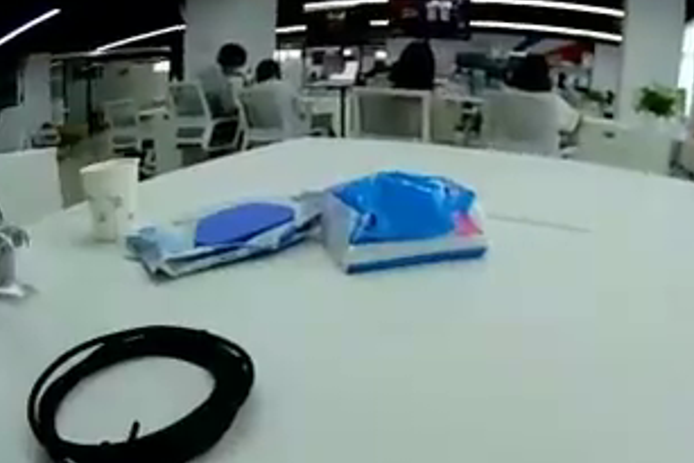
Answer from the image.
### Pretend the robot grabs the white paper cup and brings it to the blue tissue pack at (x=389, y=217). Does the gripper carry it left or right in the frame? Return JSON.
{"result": "right"}

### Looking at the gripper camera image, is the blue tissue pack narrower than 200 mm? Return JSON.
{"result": true}

